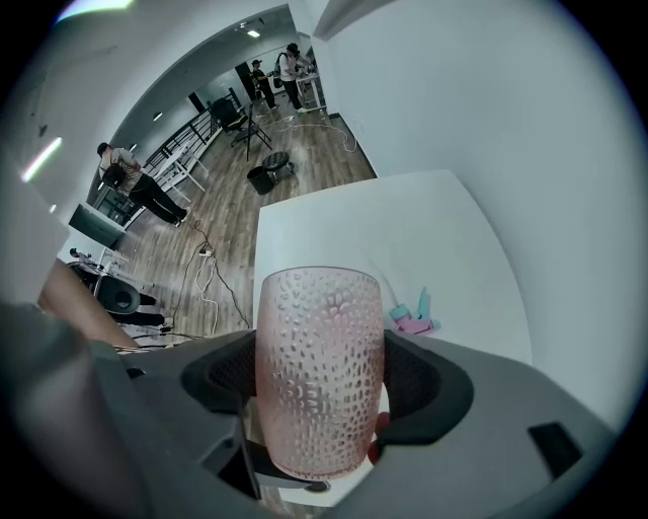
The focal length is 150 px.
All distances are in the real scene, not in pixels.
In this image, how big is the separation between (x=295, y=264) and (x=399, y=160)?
943 millimetres

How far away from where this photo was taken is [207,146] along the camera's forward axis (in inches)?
123.81

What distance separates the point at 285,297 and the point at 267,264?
0.309 m

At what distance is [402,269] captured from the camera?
283mm

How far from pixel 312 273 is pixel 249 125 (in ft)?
10.116

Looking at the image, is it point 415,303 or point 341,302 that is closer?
point 341,302

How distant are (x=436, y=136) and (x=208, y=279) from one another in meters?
2.005

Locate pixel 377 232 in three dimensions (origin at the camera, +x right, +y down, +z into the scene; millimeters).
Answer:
(123, -55, 325)

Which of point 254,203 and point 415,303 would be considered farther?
point 254,203

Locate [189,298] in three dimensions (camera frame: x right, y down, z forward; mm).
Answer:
(-1425, 445, 1336)

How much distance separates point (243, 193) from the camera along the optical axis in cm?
181.6

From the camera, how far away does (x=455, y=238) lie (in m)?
0.277

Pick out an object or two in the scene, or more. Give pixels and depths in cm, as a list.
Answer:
- pink dimpled cup (319, 324): 6.0 cm

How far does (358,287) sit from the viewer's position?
0.067 meters

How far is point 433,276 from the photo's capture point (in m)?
0.262

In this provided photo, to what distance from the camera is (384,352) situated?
0.073 metres

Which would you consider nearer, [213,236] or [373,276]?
[373,276]

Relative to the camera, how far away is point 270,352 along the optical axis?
0.063 m
